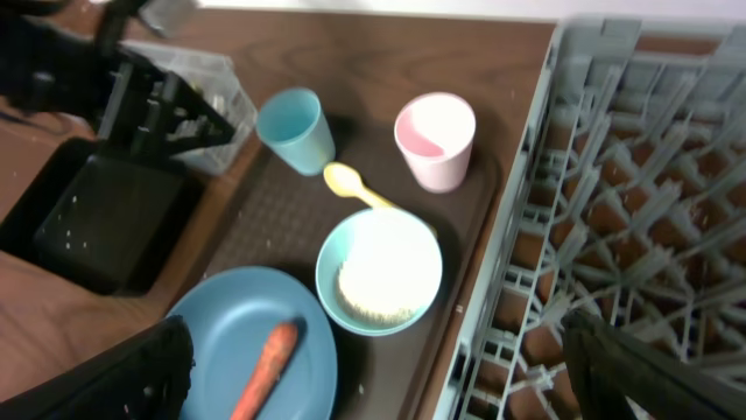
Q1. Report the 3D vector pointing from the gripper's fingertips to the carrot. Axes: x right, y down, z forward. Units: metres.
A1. [-0.083, 0.090, 0.271]

